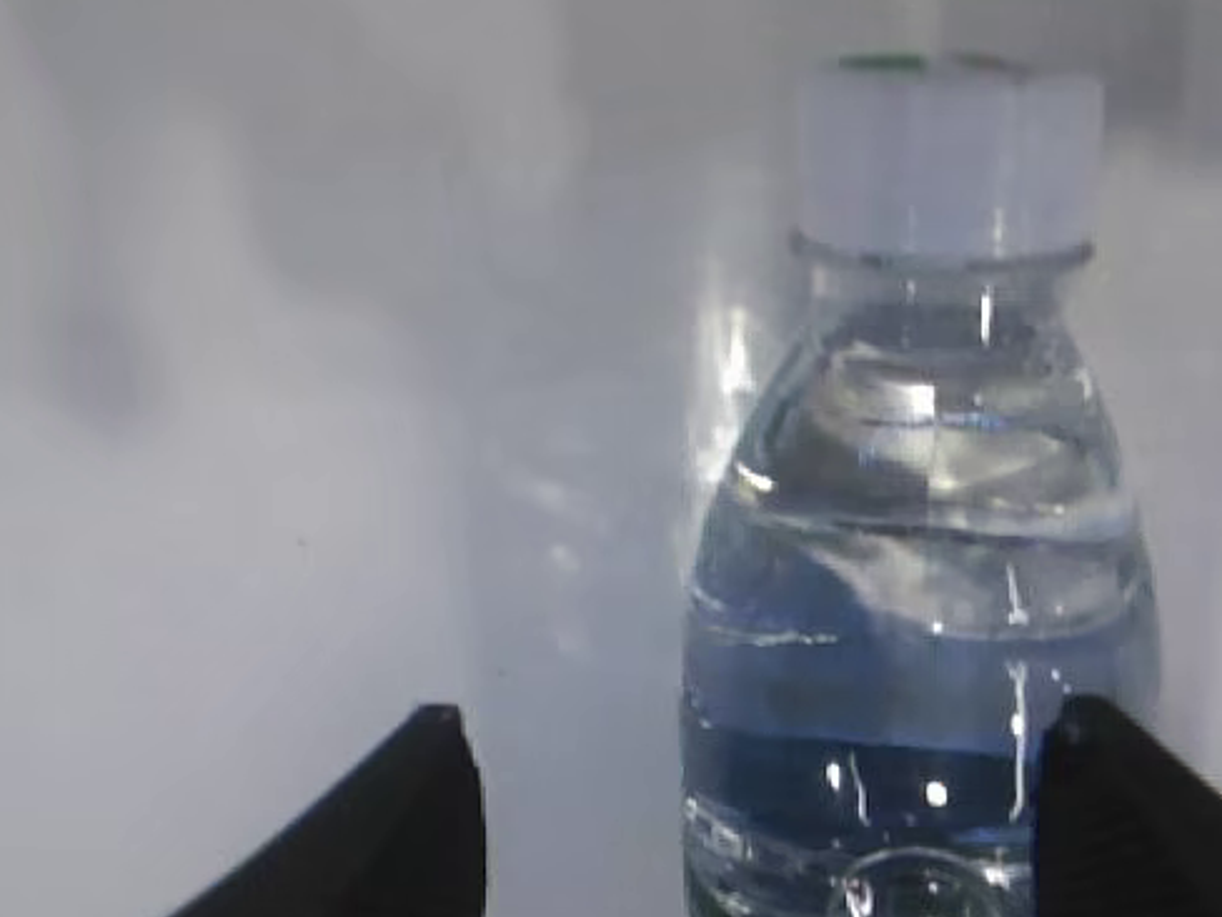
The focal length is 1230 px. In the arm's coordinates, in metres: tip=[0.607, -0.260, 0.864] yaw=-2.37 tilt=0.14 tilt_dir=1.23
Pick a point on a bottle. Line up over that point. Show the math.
Bottle: pixel (922, 652)
Where the gripper would land: (797, 449)
Offset right in the image ≈ 0.018 m
Offset up in the image ≈ -0.005 m
Image right, in the arm's axes = (cos(yaw), sin(yaw)) = (cos(-2.37), sin(-2.37)) = (-0.717, -0.697)
Image up, in the arm's axes = (-sin(yaw), cos(yaw)) = (0.697, -0.717)
Move = offset right · image right + offset up · image up = 0.018 · (-0.717, -0.697) + (-0.005) · (0.697, -0.717) = (-0.016, -0.009) m
Target = tip + move = (0.607, -0.260) + (-0.016, -0.009) = (0.591, -0.269) m
Distance to move = √((-0.016)² + (-0.009)²) = 0.018 m
Lined up before moving (within 0.02 m)? 0.018 < 0.02, so yes
